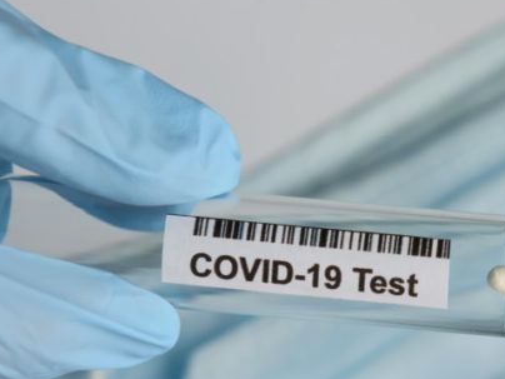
Q1. Which of the glass test tube located at <241, 247> or the surface at <334, 130> is the shorter distance from the camera?
Options: the glass test tube located at <241, 247> | the surface at <334, 130>
A1. the glass test tube located at <241, 247>

Q2. Which of the white label on test tube located at <304, 260> or the surface at <431, 149> is the shorter distance from the camera?
Options: the surface at <431, 149> | the white label on test tube located at <304, 260>
A2. the white label on test tube located at <304, 260>

Q3. From where this photo was taken, how far away is the surface at <304, 171>?
Options: 0.97 m | 2.00 m | 0.23 m | 0.47 m
A3. 0.23 m

Q4. How far into the scene is the surface at <433, 161>, counting from the camera?
Options: 0.12 m | 0.40 m | 0.22 m | 0.07 m
A4. 0.22 m

